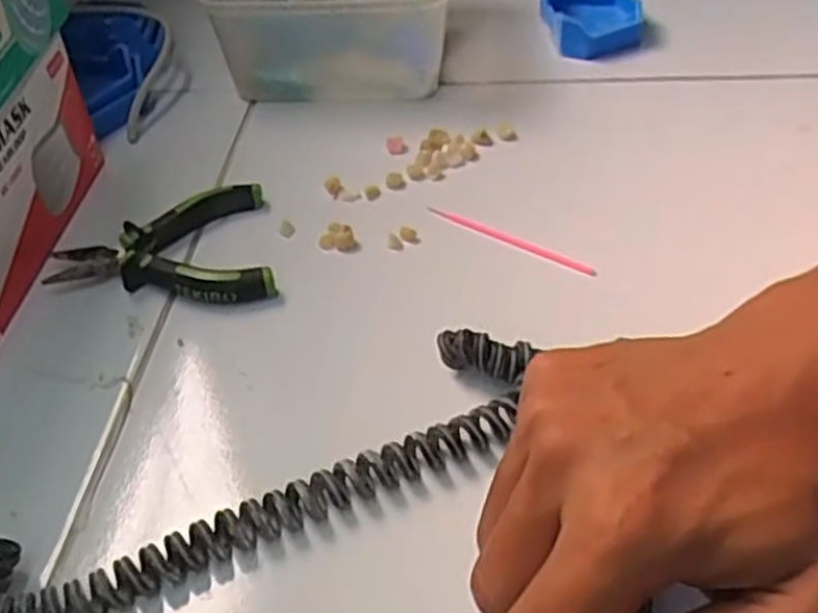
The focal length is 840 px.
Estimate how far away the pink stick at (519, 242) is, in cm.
42.6
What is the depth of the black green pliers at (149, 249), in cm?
43.1
